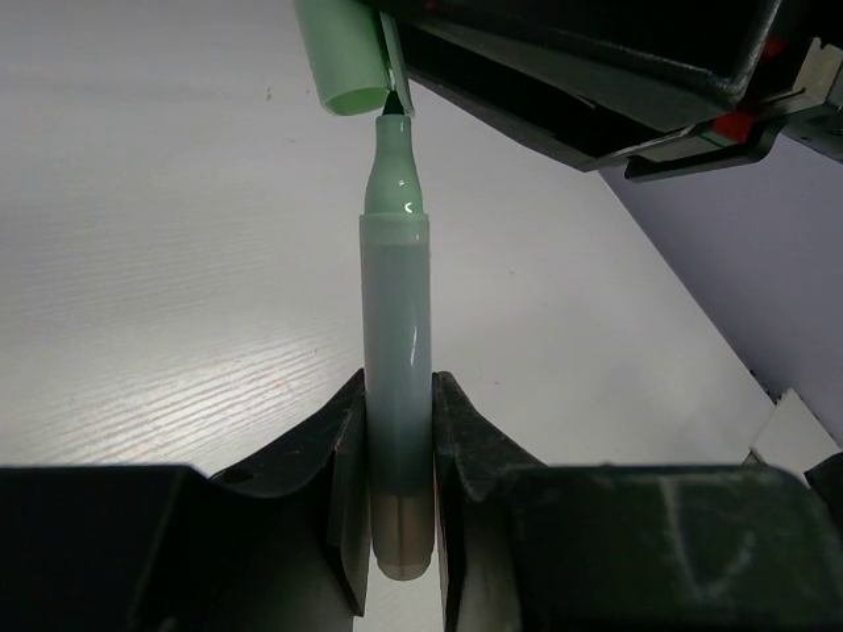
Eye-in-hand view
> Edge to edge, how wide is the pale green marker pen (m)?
~0.014 m
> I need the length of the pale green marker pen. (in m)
~0.100 m
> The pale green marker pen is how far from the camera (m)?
~0.101 m
